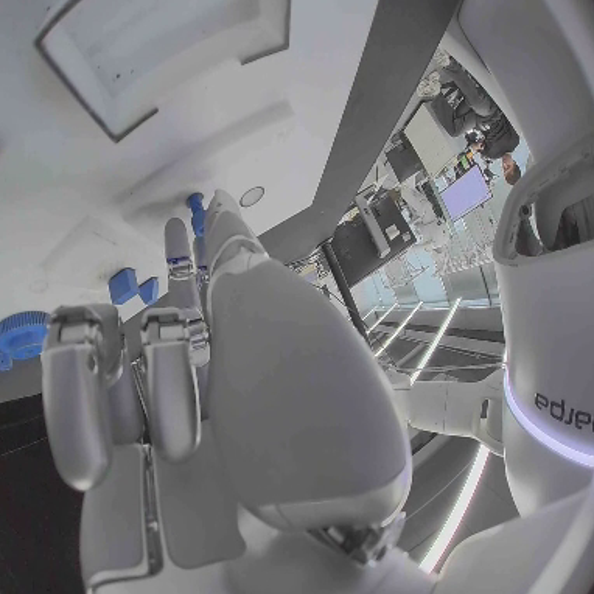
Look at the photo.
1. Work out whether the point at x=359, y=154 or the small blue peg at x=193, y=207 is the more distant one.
The point at x=359, y=154.
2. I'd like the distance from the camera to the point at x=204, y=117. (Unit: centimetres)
7.5 centimetres.
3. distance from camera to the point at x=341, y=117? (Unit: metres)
0.140 metres.
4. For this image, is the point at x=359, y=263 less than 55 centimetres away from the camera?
Nope.
